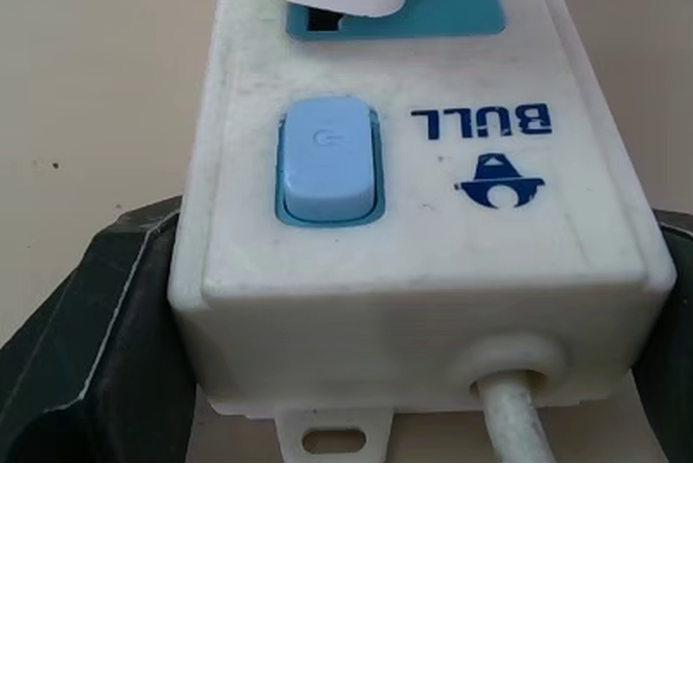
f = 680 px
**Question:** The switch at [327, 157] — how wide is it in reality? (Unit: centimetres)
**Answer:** 1.1 cm.

